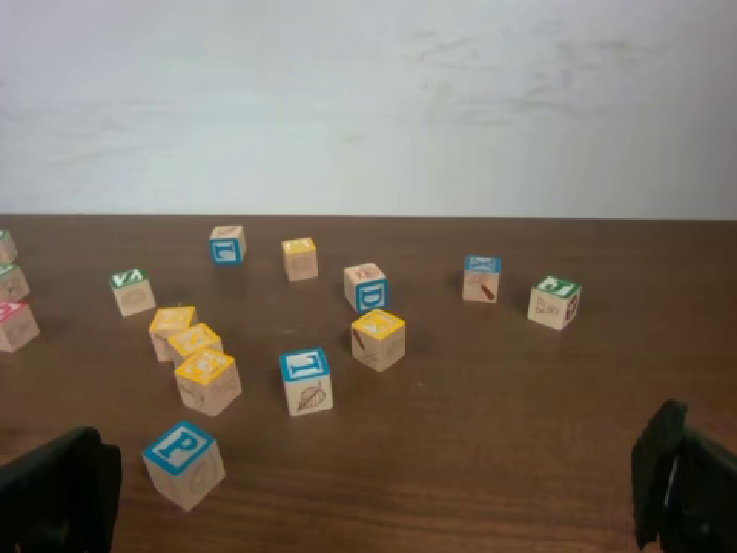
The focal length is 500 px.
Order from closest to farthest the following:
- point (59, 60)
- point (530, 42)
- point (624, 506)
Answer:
point (624, 506) < point (530, 42) < point (59, 60)

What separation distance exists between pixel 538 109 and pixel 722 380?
32.5cm

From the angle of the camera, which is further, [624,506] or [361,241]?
[361,241]

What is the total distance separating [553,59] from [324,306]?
0.349 metres

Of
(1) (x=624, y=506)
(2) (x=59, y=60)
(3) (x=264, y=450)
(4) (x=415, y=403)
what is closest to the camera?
(1) (x=624, y=506)

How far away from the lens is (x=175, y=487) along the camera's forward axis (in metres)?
0.265

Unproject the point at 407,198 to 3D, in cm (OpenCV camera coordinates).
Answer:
(4.8, -9.5, 61.5)

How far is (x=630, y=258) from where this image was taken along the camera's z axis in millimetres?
510

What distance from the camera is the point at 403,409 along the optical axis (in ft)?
1.107

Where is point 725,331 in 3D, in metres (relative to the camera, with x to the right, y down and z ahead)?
(0.284, 0.043, 0.405)

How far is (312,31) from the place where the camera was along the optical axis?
52.9 cm

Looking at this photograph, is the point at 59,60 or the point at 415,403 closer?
the point at 415,403

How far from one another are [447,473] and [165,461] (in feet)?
0.521

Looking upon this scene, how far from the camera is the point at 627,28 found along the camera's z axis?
49.9 cm

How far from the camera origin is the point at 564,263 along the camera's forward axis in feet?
1.666

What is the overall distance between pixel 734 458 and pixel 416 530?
21.6cm

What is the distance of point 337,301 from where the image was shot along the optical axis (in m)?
0.456

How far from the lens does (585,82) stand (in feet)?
1.733

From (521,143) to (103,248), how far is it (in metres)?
0.499

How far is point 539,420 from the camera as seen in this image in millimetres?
327

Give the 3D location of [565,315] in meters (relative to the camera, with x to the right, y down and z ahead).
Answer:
(0.158, 0.031, 0.404)

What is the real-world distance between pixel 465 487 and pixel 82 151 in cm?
61.4

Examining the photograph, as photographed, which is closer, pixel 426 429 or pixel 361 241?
pixel 426 429
